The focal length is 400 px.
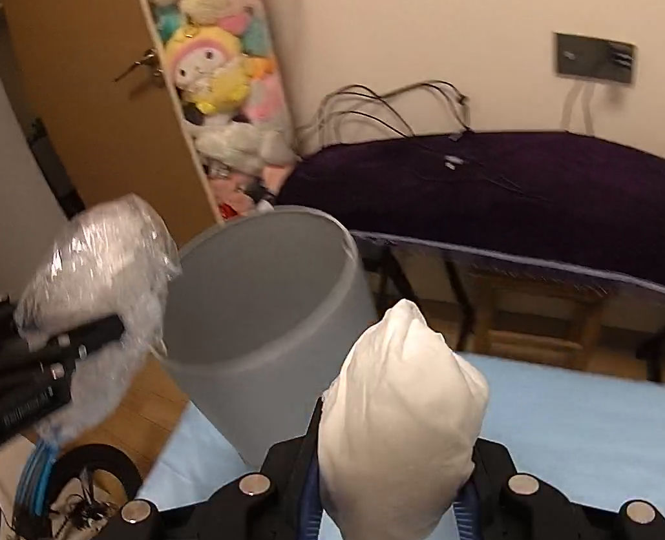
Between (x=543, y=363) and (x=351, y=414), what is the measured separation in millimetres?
1116

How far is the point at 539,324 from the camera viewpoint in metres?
1.074

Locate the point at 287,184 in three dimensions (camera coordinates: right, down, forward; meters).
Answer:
(-0.103, -0.191, 0.872)

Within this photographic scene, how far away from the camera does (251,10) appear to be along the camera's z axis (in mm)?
684

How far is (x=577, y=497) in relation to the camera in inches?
13.93

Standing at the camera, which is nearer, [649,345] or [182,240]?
[649,345]

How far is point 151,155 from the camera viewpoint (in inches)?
44.88

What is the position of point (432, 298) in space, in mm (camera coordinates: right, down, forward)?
(314, 87, 1222)

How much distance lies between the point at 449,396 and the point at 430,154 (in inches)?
29.66

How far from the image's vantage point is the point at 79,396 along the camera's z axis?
0.189m

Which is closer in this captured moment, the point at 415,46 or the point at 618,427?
the point at 618,427

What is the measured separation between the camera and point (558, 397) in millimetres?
467

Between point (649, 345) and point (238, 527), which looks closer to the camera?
point (238, 527)

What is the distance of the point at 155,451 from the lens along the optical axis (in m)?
1.134

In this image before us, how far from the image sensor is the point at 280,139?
34.32 inches

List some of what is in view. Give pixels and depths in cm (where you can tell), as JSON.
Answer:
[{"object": "grey round trash bin", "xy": [265, 342]}, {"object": "purple-covered bench", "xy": [614, 207], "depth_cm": 52.6}, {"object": "white paper wad", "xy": [404, 446], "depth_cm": 8.5}, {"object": "small wheel", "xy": [84, 491], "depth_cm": 75.7}]

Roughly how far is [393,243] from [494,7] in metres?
0.533

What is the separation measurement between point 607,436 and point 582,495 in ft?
0.308
